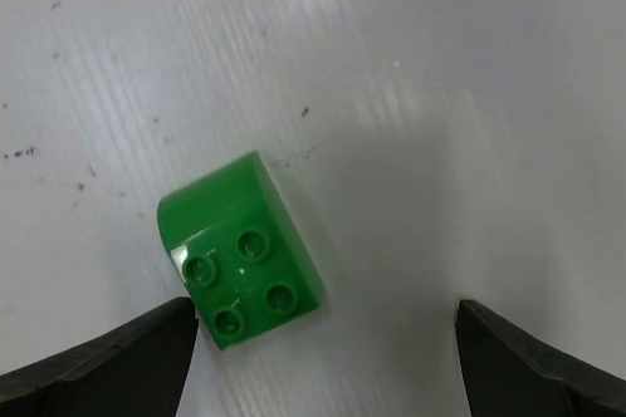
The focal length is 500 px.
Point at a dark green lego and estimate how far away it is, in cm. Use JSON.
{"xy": [240, 259], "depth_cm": 12.9}
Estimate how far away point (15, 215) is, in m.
0.153
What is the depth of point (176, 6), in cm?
13.9
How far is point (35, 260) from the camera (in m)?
0.155
